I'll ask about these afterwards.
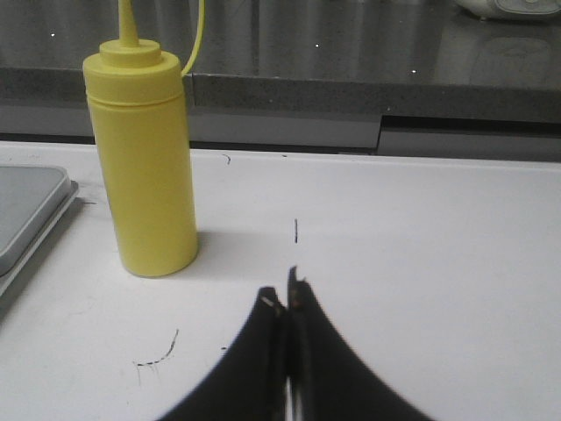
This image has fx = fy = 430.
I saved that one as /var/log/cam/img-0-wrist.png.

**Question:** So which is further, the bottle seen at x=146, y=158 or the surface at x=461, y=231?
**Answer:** the surface at x=461, y=231

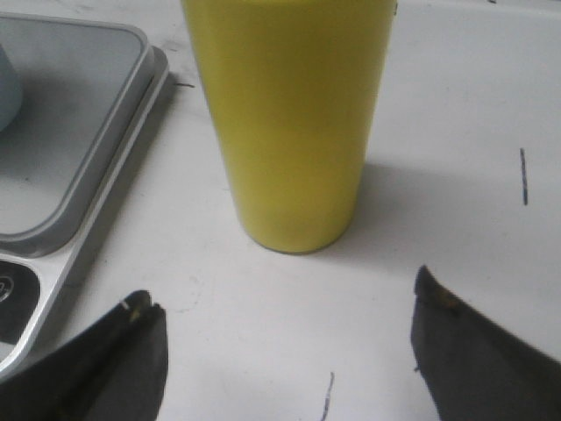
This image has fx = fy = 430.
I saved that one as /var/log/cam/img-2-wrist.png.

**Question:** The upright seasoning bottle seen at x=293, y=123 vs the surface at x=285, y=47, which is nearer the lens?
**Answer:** the surface at x=285, y=47

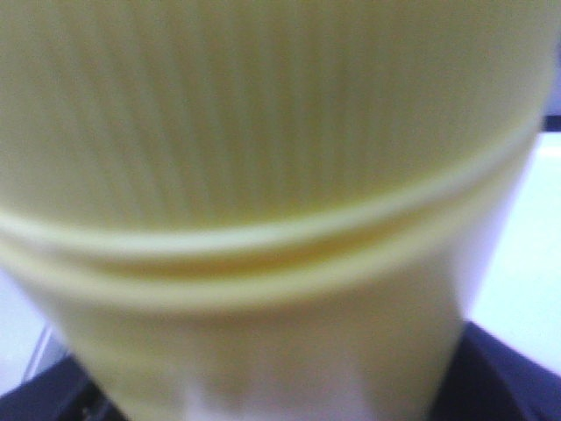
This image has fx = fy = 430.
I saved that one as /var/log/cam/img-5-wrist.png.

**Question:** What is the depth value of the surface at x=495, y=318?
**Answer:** roughly 204 mm

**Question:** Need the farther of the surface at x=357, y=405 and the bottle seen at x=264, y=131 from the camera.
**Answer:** the bottle seen at x=264, y=131

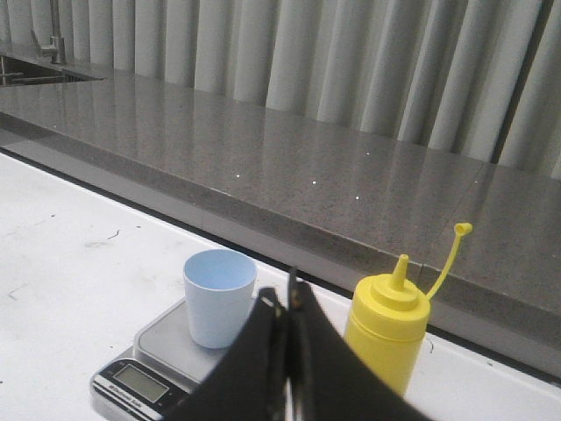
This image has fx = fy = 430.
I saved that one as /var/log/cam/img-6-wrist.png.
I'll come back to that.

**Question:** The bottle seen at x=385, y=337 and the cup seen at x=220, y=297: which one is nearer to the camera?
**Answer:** the bottle

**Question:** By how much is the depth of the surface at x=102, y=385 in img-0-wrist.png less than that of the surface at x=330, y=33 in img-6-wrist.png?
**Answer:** 953 mm

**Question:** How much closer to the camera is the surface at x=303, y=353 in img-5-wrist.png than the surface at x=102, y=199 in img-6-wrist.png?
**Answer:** 742 mm

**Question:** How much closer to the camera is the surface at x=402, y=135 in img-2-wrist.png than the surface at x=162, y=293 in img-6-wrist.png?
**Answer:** 333 mm

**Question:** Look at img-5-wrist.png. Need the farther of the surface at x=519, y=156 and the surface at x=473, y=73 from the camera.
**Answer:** the surface at x=519, y=156

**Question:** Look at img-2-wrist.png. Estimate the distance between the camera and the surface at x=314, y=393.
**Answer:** roughly 180 mm

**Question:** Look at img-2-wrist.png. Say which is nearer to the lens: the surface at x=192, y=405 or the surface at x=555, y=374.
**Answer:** the surface at x=555, y=374

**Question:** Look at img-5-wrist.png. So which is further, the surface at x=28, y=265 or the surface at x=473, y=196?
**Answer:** the surface at x=473, y=196

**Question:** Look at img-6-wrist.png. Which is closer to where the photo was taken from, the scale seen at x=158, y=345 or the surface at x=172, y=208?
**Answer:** the scale seen at x=158, y=345

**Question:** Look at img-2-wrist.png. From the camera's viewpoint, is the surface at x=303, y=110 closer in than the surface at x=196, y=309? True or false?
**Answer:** true

